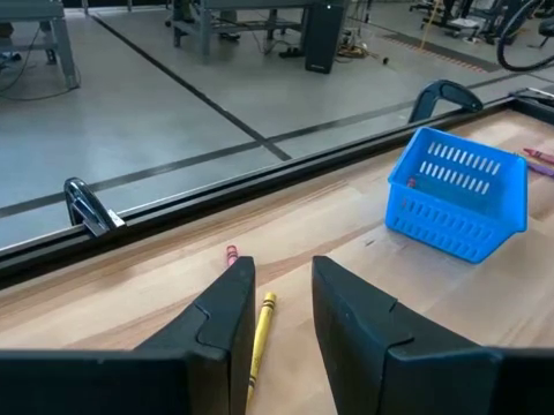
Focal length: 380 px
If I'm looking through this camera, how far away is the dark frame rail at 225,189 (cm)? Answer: 37.1 cm.
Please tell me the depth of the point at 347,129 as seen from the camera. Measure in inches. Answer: 105.1 in.
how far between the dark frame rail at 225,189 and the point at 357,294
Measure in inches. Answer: 11.8 in.
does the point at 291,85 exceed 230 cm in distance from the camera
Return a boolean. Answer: True
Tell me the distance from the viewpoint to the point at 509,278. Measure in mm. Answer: 346 mm.
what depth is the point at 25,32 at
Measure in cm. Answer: 264.9 cm.
